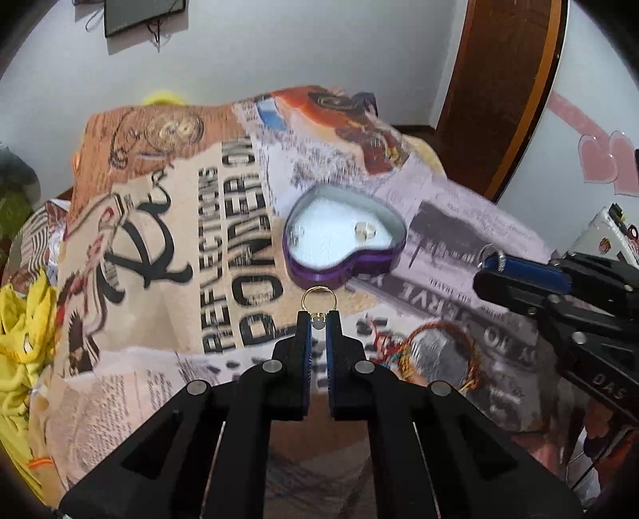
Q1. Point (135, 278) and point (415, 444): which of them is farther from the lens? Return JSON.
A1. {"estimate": "point (135, 278)"}

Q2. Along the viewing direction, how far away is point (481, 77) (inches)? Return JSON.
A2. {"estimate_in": 45.5}

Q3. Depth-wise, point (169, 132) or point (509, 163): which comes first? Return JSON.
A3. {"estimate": "point (169, 132)"}

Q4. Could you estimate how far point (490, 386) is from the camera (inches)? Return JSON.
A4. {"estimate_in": 5.1}

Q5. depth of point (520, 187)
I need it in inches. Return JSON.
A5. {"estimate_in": 33.8}

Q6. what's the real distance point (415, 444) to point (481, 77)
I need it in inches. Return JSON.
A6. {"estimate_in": 84.1}

